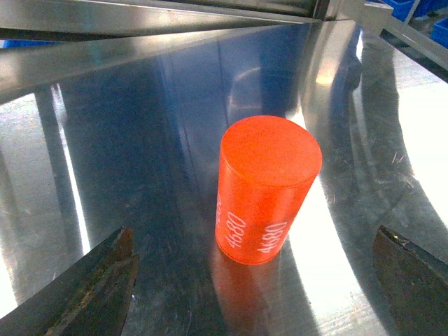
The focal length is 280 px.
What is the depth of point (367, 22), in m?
0.54
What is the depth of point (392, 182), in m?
0.25
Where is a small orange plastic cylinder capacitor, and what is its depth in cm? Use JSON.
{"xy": [268, 189], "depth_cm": 12.3}
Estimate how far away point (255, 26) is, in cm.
47.4
